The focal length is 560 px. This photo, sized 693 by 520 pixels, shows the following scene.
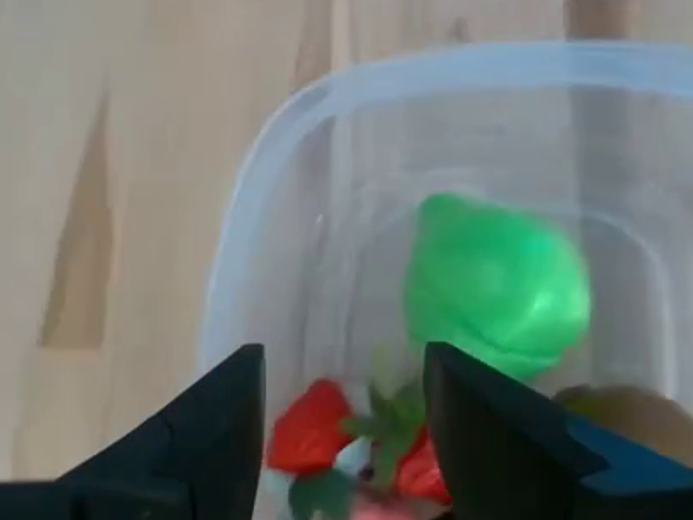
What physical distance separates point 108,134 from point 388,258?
0.445 feet

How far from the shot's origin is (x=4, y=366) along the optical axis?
22.5cm

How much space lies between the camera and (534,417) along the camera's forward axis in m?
0.074

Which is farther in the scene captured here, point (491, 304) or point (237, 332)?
point (237, 332)

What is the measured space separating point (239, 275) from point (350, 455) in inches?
3.14

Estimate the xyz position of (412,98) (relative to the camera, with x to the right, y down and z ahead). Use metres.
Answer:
(0.024, -0.061, 0.214)

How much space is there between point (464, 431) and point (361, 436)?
9.7cm

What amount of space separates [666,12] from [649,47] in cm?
1.4

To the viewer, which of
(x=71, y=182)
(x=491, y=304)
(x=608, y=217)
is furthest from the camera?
(x=71, y=182)

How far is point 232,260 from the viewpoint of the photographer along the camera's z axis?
215mm

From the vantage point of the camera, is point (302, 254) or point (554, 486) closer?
point (554, 486)

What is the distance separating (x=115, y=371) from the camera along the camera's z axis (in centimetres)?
21.5

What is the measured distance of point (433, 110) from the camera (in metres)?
0.212

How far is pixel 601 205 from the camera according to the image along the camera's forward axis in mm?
194

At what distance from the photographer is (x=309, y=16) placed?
0.754 ft

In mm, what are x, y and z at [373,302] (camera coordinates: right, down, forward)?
(9, 15, 201)

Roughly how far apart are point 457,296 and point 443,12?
0.121 metres

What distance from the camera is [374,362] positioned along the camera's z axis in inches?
7.69

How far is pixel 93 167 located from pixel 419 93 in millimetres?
141

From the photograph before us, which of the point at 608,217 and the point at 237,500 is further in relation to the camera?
the point at 608,217

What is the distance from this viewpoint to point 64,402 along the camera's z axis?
216 mm

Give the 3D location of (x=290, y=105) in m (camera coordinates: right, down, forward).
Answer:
(-0.023, -0.062, 0.224)

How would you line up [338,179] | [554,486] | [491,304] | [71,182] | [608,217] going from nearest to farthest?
[554,486] → [491,304] → [608,217] → [338,179] → [71,182]
